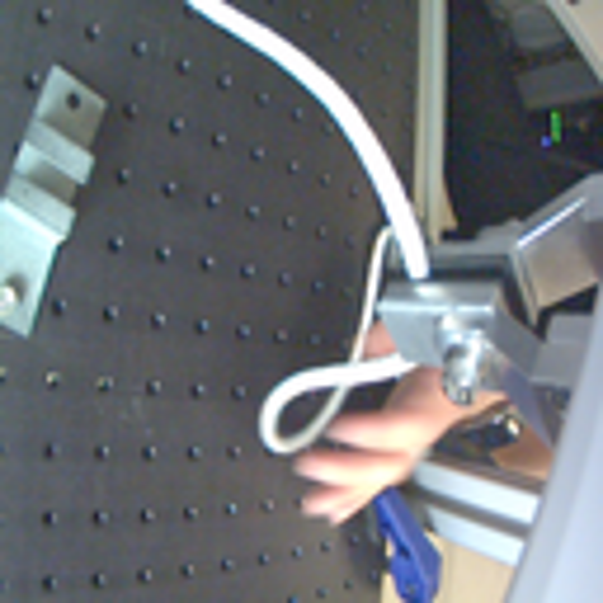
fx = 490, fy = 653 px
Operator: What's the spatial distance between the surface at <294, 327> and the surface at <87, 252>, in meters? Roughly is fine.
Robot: Approximately 0.12 m
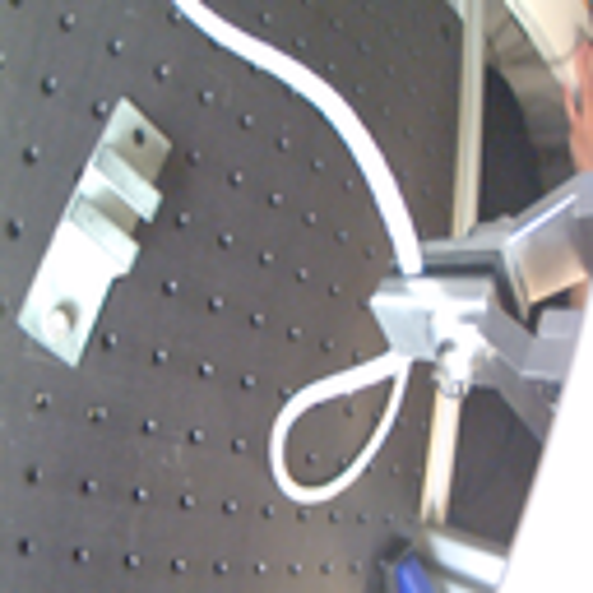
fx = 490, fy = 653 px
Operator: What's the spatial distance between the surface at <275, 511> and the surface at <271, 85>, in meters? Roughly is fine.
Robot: Approximately 0.18 m
